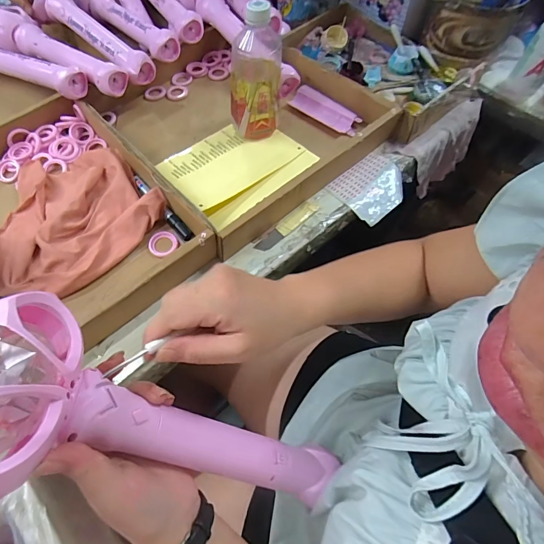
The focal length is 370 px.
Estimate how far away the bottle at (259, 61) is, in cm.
53.3
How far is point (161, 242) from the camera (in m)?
0.475
